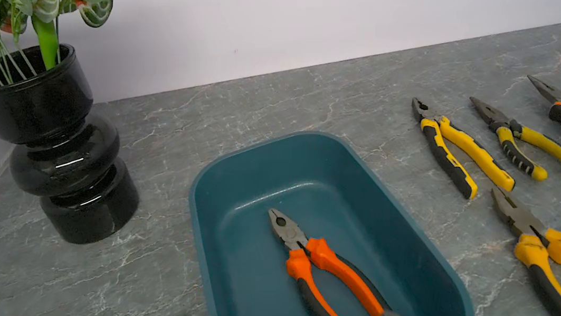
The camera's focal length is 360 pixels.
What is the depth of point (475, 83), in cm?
54.9
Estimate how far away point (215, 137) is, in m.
0.519
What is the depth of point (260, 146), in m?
0.382
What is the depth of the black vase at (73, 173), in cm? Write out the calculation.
Physical size: about 17.4 cm
Edges: (24, 80), (106, 236)
Size in the image = sqrt((106 - 24)^2 + (236 - 80)^2) = 176 px
Distance = focal length * physical size / size in the image = 360 * 17.4 / 176 = 35.6 cm
